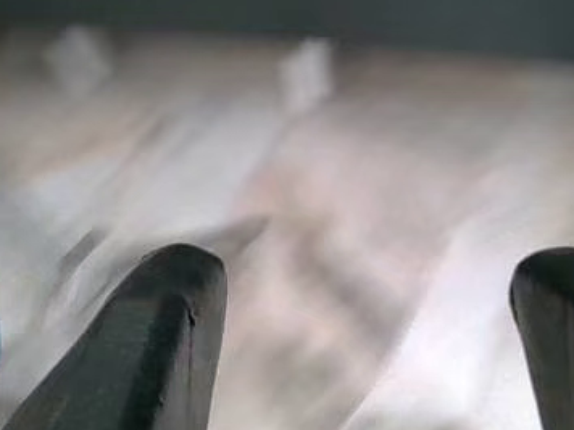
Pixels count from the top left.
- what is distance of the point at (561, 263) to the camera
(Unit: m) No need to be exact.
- 0.09 m
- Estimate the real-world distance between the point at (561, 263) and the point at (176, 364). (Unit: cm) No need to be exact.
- 5 cm
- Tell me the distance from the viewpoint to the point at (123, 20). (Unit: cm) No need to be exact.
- 88 cm
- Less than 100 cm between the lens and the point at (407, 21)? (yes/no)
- Yes
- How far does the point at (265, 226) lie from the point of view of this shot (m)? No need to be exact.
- 0.96 m
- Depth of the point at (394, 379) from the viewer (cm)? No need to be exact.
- 82 cm
